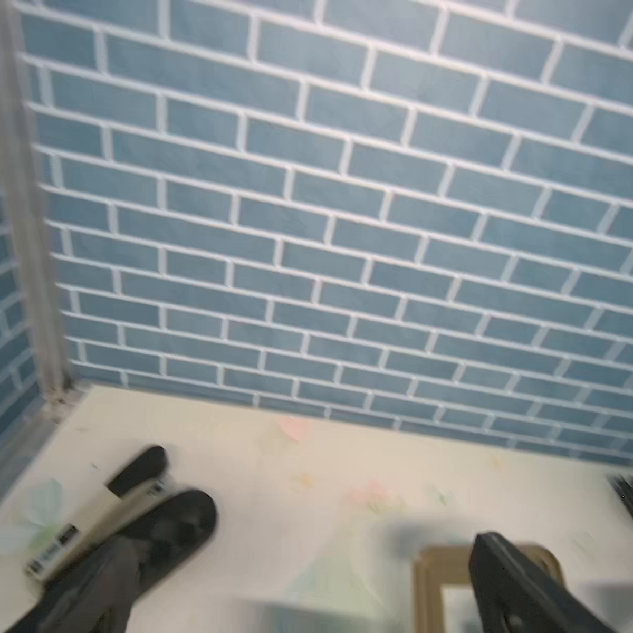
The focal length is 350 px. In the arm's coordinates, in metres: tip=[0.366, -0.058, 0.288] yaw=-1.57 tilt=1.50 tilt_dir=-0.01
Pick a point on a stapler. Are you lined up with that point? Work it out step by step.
Stapler: pixel (94, 519)
Going straight down, the gripper lands: below the picture
Offset right in the picture ≈ -0.147 m
Offset up in the picture ≈ 0.150 m
Picture right, in the arm's axes = (cos(yaw), sin(yaw)) = (cos(-1.57), sin(-1.57)) = (0.001, -1.000)
Picture up, in the arm's axes = (-sin(yaw), cos(yaw)) = (1.000, 0.001)
Move = offset right × picture right + offset up × picture up = -0.147 × (0.001, -1.000) + 0.150 × (1.000, 0.001) = (0.150, 0.147) m
Goal = tip + move = (0.366, -0.058) + (0.150, 0.147) = (0.516, 0.089) m
Length of the move = √(0.150² + 0.147²) = 0.210 m
Lined up (within 0.02 m)? 0.210 ≥ 0.02, so no
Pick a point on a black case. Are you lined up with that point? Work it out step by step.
Black case: pixel (170, 525)
Going straight down, the gripper lands: below the picture
Offset right in the picture ≈ -0.078 m
Offset up in the picture ≈ 0.158 m
Picture right, in the arm's axes = (cos(yaw), sin(yaw)) = (cos(-1.57), sin(-1.57)) = (0.001, -1.000)
Picture up, in the arm's axes = (-sin(yaw), cos(yaw)) = (1.000, 0.001)
Move = offset right × picture right + offset up × picture up = -0.078 × (0.001, -1.000) + 0.158 × (1.000, 0.001) = (0.158, 0.078) m
Goal = tip + move = (0.366, -0.058) + (0.158, 0.078) = (0.524, 0.020) m
Length of the move = √(0.158² + 0.078²) = 0.176 m
Lined up (within 0.02 m)? 0.176 ≥ 0.02, so no
